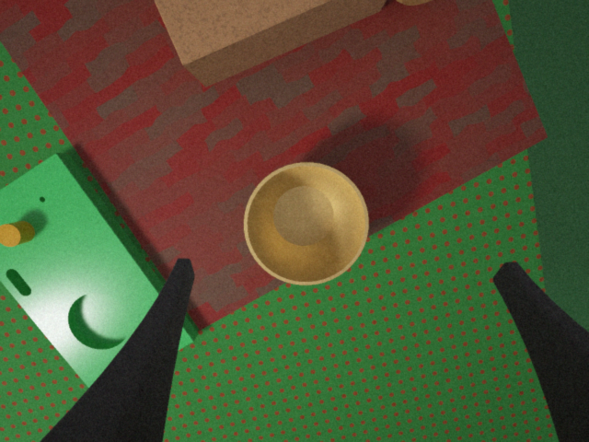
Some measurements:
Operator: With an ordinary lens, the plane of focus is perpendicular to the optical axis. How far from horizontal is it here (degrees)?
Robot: 10 degrees
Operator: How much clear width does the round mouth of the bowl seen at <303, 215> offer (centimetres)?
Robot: 7.9 cm
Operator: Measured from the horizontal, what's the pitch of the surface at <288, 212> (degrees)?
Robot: 0 degrees
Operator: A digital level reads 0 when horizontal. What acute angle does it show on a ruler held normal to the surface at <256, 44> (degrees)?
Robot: 0 degrees
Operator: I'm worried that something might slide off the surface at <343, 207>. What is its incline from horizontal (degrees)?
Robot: 55 degrees
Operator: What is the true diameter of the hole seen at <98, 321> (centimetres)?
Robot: 4.9 cm
